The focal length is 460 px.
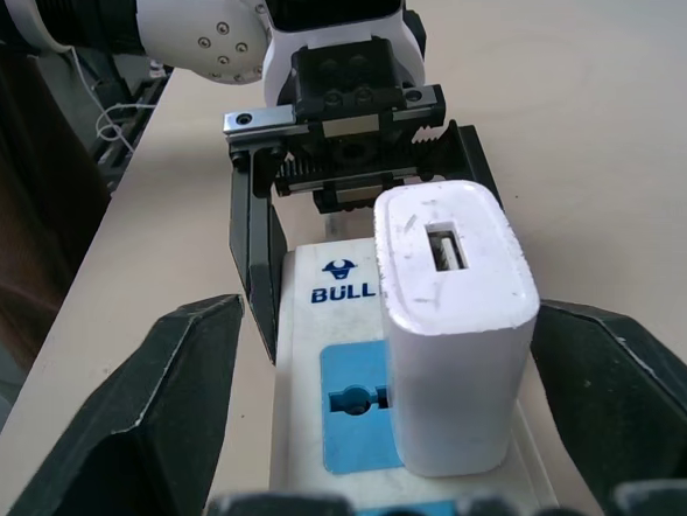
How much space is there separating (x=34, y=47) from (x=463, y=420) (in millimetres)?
263

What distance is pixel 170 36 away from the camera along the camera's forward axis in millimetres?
217

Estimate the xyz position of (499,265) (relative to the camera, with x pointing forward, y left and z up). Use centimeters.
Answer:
(8.0, -2.7, -0.1)

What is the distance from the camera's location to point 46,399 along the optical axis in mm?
170

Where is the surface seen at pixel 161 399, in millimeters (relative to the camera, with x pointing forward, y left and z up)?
(62, 25, -19)

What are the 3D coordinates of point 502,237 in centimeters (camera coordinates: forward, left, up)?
(8.5, -2.9, 0.4)

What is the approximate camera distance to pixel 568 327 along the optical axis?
0.274 ft

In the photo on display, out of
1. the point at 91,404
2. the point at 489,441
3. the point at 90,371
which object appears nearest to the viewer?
the point at 91,404

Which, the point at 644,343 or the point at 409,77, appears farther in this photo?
the point at 409,77

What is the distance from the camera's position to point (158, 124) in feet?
1.178

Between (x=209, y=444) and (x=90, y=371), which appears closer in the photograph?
(x=209, y=444)

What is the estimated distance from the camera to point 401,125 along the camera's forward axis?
0.523 feet

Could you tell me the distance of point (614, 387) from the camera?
70mm

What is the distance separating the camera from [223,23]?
20.9 centimetres

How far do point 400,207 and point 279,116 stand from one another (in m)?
0.081

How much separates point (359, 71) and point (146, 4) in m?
0.119

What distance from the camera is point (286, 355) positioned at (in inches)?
4.79

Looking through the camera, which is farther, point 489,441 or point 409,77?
point 409,77

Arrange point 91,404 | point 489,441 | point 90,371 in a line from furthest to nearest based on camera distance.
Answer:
1. point 90,371
2. point 489,441
3. point 91,404

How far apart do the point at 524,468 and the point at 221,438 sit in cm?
6.2

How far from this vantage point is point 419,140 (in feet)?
0.576

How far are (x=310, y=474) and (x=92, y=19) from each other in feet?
0.740

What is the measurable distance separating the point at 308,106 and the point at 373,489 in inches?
4.54
